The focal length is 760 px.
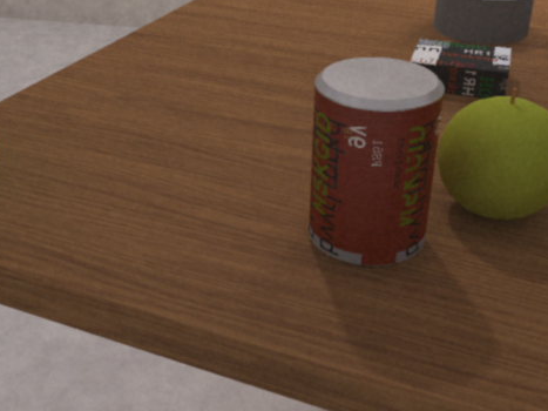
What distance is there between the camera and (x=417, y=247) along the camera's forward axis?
1.531 ft

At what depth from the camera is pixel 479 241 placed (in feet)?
1.610

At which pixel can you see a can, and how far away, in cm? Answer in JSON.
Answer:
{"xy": [373, 160], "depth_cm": 42.2}

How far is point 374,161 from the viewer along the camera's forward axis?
42.2 cm

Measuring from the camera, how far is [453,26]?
831mm

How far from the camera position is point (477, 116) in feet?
1.586

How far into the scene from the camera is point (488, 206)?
0.485m

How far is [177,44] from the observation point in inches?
31.94

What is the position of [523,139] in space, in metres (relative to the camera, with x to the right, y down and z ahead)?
(0.153, -0.041, 0.467)

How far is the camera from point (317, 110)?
435 millimetres
